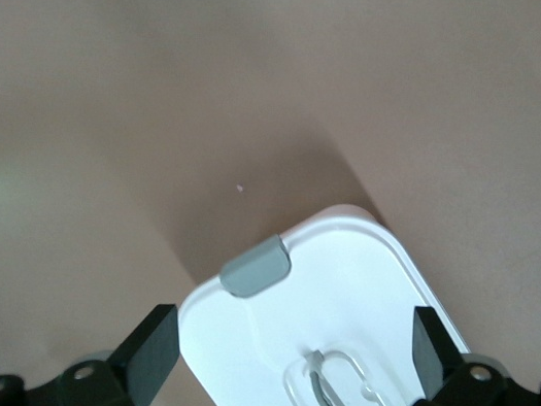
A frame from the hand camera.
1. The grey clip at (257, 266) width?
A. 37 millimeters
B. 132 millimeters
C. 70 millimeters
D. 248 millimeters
A
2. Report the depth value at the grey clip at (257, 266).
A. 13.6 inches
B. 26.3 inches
A
